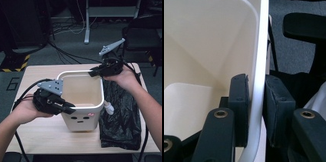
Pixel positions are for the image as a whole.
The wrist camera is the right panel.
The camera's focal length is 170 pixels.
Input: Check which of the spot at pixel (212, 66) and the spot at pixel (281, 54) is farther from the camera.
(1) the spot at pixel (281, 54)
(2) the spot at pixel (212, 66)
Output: 1
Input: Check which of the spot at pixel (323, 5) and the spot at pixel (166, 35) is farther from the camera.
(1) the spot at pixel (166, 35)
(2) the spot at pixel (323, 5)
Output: 2
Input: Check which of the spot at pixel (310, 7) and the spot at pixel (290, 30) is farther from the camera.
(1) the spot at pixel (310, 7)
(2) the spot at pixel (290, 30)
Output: 1
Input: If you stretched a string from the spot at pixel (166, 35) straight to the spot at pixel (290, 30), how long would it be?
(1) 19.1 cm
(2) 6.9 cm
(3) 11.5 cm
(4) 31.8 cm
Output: 4
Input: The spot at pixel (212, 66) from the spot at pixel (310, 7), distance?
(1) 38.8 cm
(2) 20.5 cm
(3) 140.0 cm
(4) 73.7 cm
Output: 3
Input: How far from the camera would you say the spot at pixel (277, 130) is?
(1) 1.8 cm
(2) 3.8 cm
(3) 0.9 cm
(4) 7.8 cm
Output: 4
